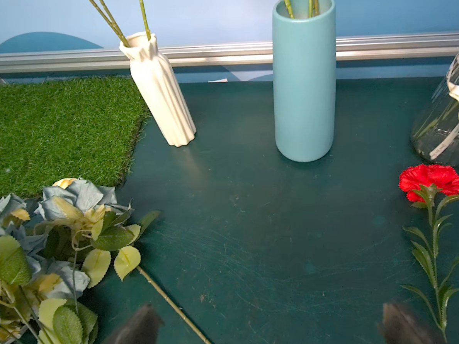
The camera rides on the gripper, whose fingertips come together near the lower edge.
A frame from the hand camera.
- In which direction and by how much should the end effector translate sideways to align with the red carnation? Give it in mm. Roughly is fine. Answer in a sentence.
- To be in line with the red carnation, the fingertips should slide 220 millimeters to the right.
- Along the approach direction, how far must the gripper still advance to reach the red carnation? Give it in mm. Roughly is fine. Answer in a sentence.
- Projected onto the approach axis, the distance from the fingertips to the red carnation comes to 245 millimeters.
